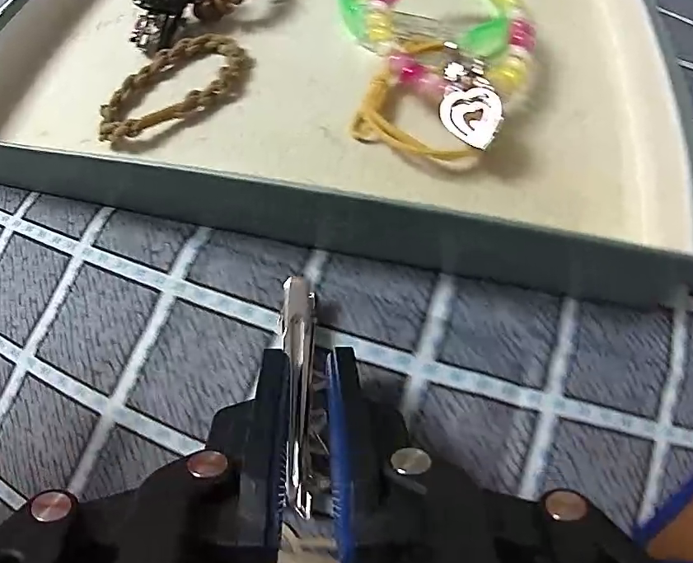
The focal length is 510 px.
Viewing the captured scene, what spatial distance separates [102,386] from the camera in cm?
13.9

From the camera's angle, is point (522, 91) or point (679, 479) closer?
point (679, 479)

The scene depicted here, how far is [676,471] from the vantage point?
119 mm

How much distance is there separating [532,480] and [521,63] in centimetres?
13.5

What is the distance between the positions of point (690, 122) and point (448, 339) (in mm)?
108

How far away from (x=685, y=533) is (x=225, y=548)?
13.2cm

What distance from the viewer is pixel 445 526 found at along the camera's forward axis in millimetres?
65

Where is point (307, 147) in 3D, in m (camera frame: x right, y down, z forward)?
(-0.013, -0.046, 0.168)

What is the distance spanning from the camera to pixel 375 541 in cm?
6.6

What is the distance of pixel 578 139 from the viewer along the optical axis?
16.7cm

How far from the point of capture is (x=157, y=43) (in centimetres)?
18.8

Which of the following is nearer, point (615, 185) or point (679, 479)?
point (679, 479)

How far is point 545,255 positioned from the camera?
124 mm

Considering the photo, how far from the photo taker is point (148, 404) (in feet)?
0.448

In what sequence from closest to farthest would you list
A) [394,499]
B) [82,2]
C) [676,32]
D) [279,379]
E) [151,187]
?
[394,499] → [279,379] → [151,187] → [676,32] → [82,2]

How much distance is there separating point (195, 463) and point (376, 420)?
3.4 centimetres

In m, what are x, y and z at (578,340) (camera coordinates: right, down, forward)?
(0.068, 0.018, 0.138)

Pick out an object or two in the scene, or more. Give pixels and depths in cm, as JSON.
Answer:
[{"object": "silver hair clip", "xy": [297, 335], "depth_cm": 13.7}, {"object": "shallow tray", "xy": [316, 196], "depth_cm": 12.4}, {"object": "silver heart pendant", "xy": [472, 116], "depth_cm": 15.0}]
